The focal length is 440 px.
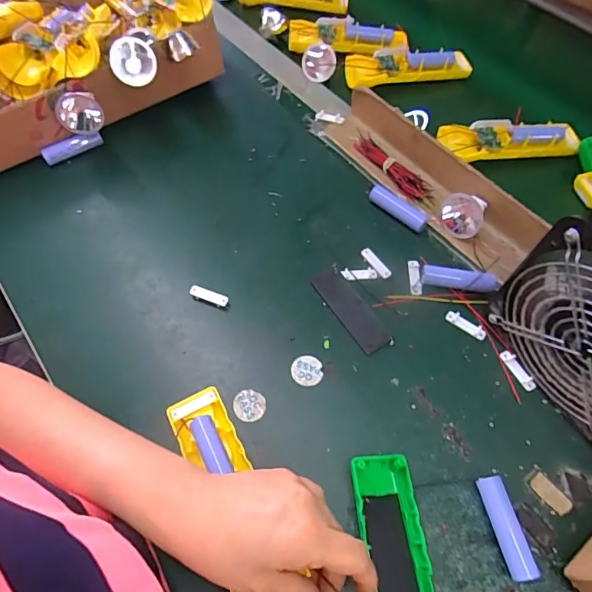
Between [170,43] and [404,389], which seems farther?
[170,43]

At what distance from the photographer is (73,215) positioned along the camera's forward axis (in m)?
0.47

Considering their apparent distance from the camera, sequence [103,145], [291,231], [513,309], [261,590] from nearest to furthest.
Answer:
[261,590] < [513,309] < [291,231] < [103,145]

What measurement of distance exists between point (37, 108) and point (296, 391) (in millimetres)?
392

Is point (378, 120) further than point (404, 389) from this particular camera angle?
Yes

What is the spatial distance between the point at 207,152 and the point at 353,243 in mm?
210

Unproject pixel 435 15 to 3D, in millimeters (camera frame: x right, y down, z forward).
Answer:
(283, -570, 900)

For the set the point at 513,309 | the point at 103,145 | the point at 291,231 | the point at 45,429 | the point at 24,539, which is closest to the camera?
the point at 24,539

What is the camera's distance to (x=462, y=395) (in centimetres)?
37.4

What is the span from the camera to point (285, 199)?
48.1 cm

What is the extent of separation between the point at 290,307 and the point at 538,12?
2.331ft

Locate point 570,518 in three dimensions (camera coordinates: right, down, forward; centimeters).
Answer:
(20.2, 16.4, 32.6)

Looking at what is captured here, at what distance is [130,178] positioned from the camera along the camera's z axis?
504 mm

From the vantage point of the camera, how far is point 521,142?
50.7cm

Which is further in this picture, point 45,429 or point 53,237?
point 53,237

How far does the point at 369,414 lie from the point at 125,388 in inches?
8.17

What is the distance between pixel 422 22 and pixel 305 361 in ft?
2.88

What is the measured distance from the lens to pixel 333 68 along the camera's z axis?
57.3 centimetres

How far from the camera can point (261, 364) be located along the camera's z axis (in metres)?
0.39

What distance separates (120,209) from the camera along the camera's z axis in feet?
1.58

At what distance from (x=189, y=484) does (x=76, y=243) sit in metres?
0.30

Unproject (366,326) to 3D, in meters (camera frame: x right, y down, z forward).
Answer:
(0.064, 0.028, 0.403)

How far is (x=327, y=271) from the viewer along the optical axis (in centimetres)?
43.0
